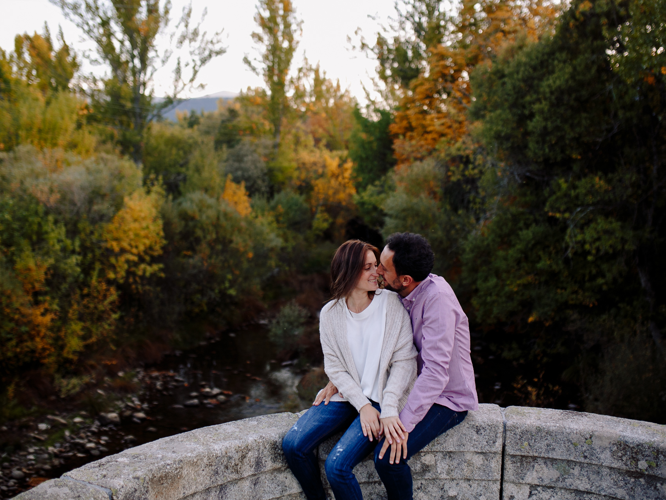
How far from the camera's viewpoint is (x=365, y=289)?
2572 mm

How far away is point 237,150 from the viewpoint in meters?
26.9

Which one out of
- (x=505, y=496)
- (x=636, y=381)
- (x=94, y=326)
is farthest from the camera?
(x=94, y=326)

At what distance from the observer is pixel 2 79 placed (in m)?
16.8

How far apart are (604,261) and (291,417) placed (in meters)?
7.67

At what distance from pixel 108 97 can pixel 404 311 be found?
864 inches

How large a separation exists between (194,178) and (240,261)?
6161 mm

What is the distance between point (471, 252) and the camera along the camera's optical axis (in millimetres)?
10523

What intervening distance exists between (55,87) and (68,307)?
1365 centimetres

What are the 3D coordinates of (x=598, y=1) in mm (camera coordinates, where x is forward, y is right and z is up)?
(8394, 4692, 4385)

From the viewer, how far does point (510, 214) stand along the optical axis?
988 centimetres

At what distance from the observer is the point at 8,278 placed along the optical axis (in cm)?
852

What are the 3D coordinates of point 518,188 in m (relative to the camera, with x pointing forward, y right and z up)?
(9.90, 3.85, 1.28)

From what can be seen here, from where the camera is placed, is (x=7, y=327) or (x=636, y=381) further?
(x=7, y=327)

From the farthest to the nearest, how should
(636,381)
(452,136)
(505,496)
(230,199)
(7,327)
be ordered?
1. (230,199)
2. (452,136)
3. (7,327)
4. (636,381)
5. (505,496)

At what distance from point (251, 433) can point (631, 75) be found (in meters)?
7.83

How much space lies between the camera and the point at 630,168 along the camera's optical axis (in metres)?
7.95

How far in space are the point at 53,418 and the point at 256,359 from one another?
4695 millimetres

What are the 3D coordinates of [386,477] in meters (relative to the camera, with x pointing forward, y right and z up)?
(2.24, 0.25, -1.05)

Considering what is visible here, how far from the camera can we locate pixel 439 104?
55.9 ft

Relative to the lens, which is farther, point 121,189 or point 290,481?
point 121,189

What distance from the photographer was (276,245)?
58.6 ft
